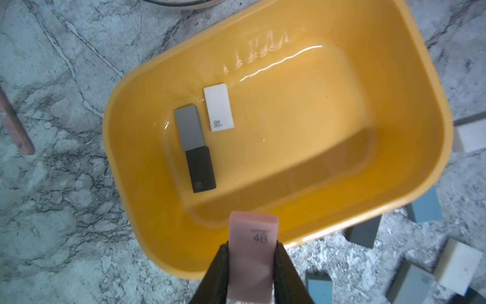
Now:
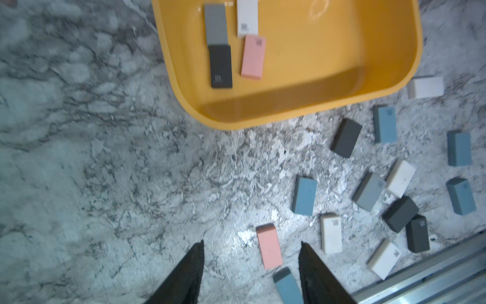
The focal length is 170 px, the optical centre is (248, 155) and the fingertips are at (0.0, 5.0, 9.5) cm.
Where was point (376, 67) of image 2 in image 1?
[390, 134]
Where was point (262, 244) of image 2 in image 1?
out of view
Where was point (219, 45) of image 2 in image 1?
[196, 149]
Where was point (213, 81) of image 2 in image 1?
[194, 188]
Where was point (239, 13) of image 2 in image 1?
[210, 112]
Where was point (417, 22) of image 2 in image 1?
[438, 92]
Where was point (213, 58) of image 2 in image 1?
[191, 164]
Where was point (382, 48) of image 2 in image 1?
[395, 112]
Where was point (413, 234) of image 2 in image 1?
out of view
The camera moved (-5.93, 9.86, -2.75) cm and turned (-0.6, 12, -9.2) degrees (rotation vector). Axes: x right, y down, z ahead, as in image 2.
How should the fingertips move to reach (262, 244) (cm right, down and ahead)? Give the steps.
Same point in image 1: out of view, so can't triangulate
Depth by eye ~ 20.9 cm
Right of the camera ~ 1.7 cm
Down from the camera ~ 10.3 cm
Offset = (right, down, depth) - fingertips = (1.7, 10.3, 20.9) - (0.0, 5.0, 9.5) = (1.7, 5.3, 11.4) cm
Between the fingers? no
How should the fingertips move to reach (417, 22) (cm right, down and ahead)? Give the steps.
Same point in image 1: (438, 92)
Lens distortion: small
With the camera's turn undone = (438, 92) rotated by (0.6, -12, 9.2) degrees = (379, 125)
Parallax in y = 125 - 22 = 103 px
Pixels from centre = 125 - 155 = -30 px
Depth = (focal length * move down - pixels from centre * move ahead) / parallax = (170 * 9.86 - (-30) * (-2.75)) / 103 = (1676.2 - 82.5) / 103 = 1593.7 / 103 = 15.5 cm
Right of the camera ~ 15.5 cm
Down from the camera ~ -11.4 cm
Offset = (right, down, depth) - fingertips = (15.5, -11.4, 15.5) - (0.0, 5.0, 9.5) = (15.5, -16.4, 6.0) cm
Between the fingers? no
